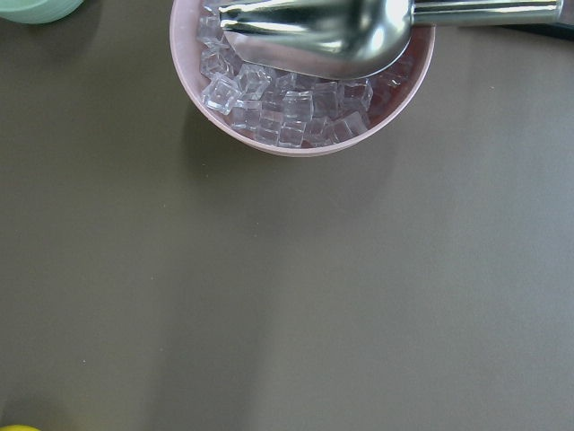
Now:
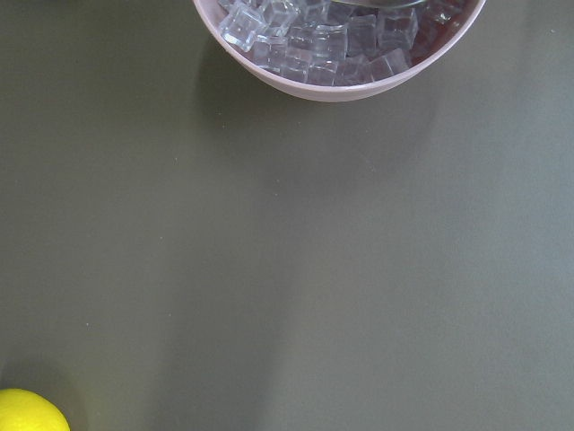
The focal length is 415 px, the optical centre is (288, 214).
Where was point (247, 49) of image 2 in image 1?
[226, 113]
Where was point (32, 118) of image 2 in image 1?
[32, 172]
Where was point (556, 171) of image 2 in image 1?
[501, 209]
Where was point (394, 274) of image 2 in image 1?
[363, 305]
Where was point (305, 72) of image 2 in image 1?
[277, 132]
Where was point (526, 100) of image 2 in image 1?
[471, 147]
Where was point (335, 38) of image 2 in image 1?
[302, 102]
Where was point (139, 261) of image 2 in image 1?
[132, 301]
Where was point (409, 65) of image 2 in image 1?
[367, 124]
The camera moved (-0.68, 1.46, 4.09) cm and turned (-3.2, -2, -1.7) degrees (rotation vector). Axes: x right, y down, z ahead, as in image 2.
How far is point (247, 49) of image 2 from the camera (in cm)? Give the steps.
Match in image 1: (226, 113)
Lens distortion: small
With the camera's turn undone = (226, 113) rotated by (3.2, 2, 1.7) degrees = (243, 87)
Shift in y = 87 - 49 = 38 px
Pixels from centre = 87 - 214 = -127 px
Depth = (focal length * move down - pixels from centre * move ahead) / shift = (415 * 1.46 - (-127) * 4.09) / 38 = (605.9 - (-519.43)) / 38 = 1125.33 / 38 = 29.6 cm
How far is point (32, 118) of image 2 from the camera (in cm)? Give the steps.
Match in image 1: (32, 172)
Lens distortion: small
With the camera's turn undone = (32, 172) rotated by (3.2, 2, 1.7) degrees = (51, 142)
Shift in y = 142 - 118 = 24 px
Pixels from centre = 142 - 214 = -72 px
Depth = (focal length * move down - pixels from centre * move ahead) / shift = (415 * 1.46 - (-72) * 4.09) / 24 = (605.9 - (-294.48)) / 24 = 900.38 / 24 = 37.5 cm
